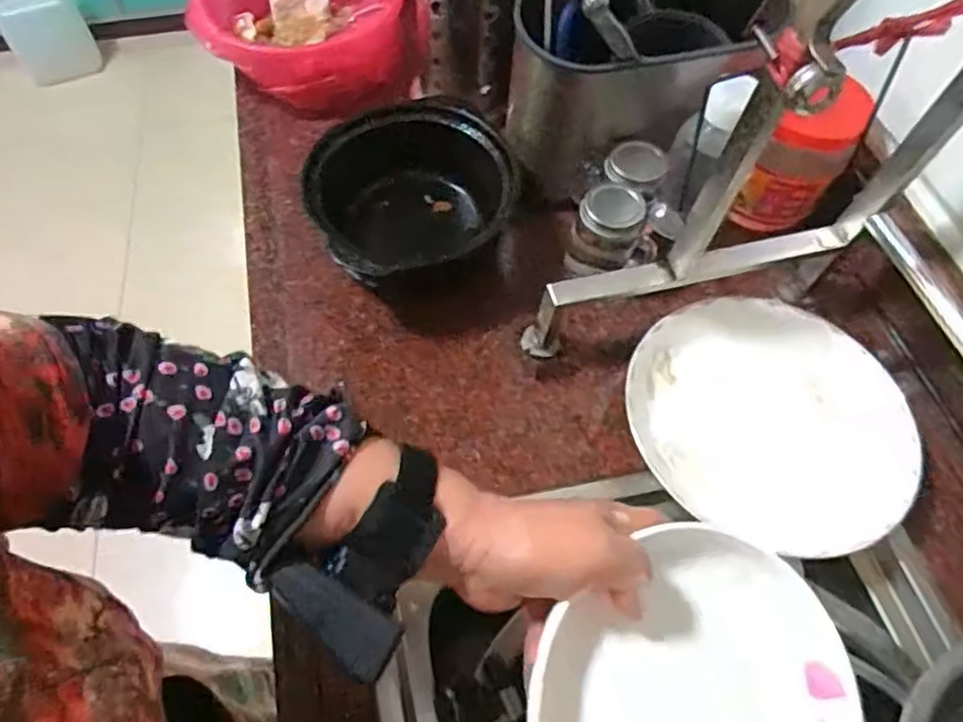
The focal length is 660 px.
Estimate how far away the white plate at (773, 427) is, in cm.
49.9
